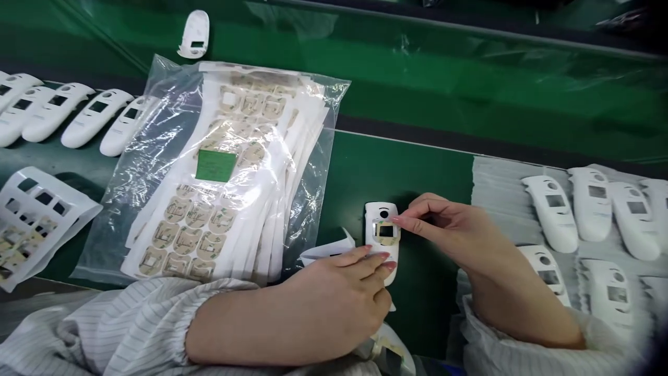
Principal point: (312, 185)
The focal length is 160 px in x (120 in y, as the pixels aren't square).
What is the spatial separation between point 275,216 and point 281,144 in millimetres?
128

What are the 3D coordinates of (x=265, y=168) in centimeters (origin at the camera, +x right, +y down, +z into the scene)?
(-6.0, -2.9, 20.9)

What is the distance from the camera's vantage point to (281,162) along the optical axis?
0.712ft

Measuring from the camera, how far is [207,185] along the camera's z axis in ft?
0.686

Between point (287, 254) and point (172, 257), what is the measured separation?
0.448ft

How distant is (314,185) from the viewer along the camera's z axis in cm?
23.3

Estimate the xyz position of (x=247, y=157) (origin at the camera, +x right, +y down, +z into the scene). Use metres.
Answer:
(-0.084, -0.050, 0.214)

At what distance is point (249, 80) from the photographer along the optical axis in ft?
0.726

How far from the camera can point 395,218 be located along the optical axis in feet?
0.617

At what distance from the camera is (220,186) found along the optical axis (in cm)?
20.8

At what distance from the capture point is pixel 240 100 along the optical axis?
0.226 metres

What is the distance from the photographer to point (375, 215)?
215mm

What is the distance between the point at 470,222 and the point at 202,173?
0.300 m

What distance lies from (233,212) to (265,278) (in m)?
0.116

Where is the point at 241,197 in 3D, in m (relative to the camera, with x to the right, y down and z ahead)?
(-0.089, 0.020, 0.205)

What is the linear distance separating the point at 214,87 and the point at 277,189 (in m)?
0.207

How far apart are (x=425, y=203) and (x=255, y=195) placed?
0.205 m

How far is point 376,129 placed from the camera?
0.247m
